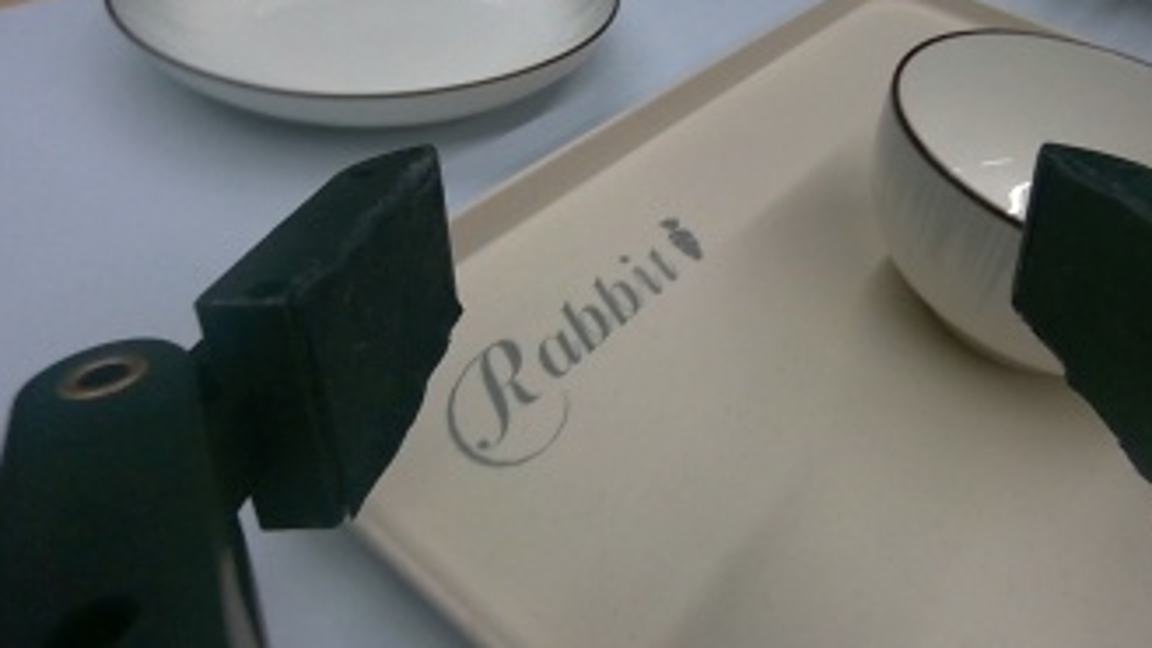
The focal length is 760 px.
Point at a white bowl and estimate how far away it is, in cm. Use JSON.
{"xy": [344, 8], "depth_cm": 31.4}
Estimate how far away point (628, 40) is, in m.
0.340
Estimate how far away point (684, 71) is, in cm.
32.5
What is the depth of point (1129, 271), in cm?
8.4
